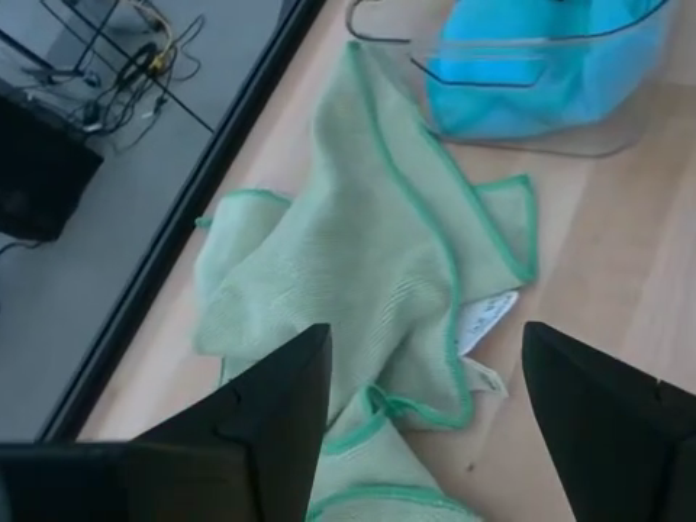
### Pulling the white tag at <485, 312> to centre it in the picture: is the leading edge its left or right side?
left

### Which way should the wrist camera pan, right or left, to bring the white tag at <485, 312> to the middle of the image?
right

